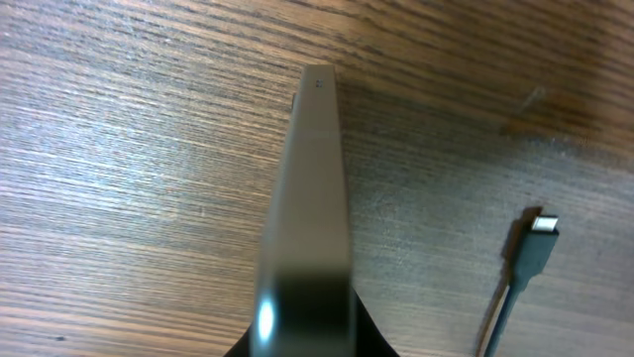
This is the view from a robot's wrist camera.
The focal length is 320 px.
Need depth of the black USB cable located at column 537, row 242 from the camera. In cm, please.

approximately 12.5 cm

